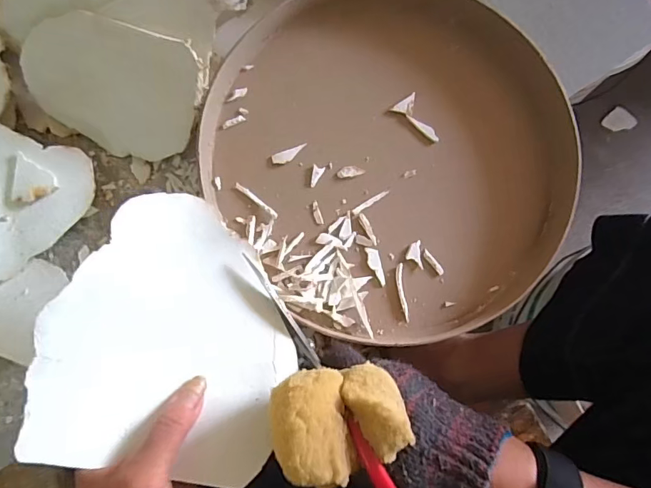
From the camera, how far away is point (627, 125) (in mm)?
904

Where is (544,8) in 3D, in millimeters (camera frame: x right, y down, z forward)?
(216, -232, 436)

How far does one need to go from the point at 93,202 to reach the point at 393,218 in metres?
0.256

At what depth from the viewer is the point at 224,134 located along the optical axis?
39.9cm

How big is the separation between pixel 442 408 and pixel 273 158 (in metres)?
0.237

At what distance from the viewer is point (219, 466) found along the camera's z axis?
288 millimetres

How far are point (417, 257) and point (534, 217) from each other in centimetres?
11.1

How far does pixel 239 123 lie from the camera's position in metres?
0.401

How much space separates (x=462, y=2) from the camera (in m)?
0.389

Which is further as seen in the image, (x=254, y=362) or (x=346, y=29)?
(x=346, y=29)

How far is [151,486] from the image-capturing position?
0.855 ft

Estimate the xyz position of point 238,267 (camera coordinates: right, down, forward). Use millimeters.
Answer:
(-59, 16, 324)

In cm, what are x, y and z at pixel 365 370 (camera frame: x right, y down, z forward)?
(2.5, 7.6, 28.3)

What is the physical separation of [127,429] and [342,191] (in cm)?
23.3

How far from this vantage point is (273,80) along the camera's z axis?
15.90 inches

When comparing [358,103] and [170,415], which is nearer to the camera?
[170,415]

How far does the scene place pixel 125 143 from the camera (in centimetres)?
40.4

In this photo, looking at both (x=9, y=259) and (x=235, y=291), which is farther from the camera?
(x=9, y=259)

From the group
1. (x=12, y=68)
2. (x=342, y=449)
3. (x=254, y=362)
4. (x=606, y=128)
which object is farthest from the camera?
(x=606, y=128)

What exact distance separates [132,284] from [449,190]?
10.34 inches

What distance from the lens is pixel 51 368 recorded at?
0.925 feet

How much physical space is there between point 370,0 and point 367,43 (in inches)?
1.40

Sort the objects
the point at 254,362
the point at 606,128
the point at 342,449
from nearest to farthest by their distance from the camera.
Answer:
the point at 342,449
the point at 254,362
the point at 606,128
